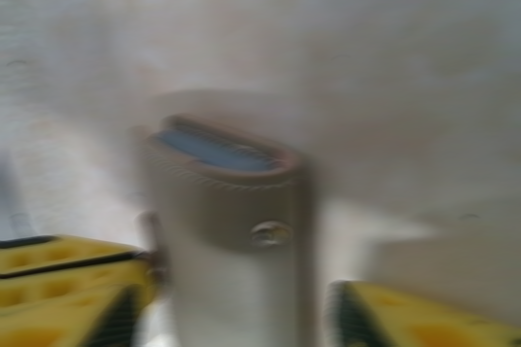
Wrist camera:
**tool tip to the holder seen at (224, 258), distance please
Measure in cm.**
Something like 1.1 centimetres.

